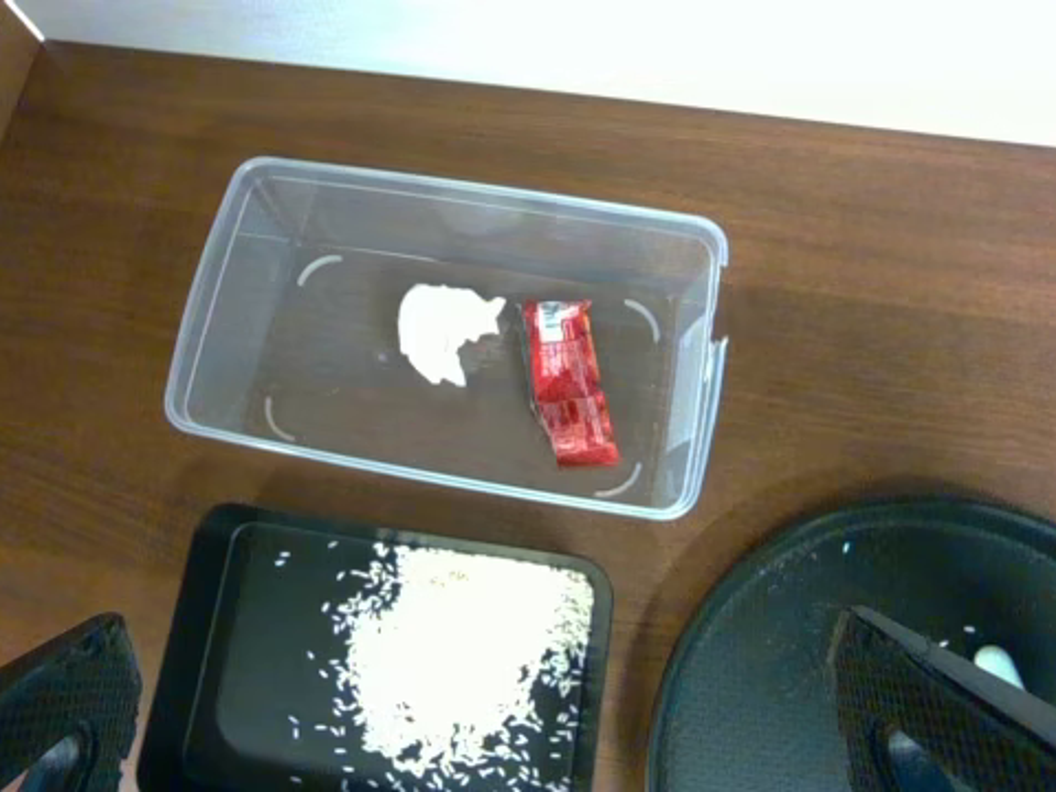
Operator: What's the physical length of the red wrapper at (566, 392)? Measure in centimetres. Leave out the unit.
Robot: 11.7
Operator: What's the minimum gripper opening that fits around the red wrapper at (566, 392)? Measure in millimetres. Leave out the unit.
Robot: 49
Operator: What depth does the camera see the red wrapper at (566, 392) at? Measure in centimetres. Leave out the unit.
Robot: 49.9
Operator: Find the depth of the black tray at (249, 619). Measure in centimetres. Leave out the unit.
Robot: 48.1
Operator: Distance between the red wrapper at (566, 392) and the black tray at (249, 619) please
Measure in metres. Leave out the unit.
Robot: 0.265
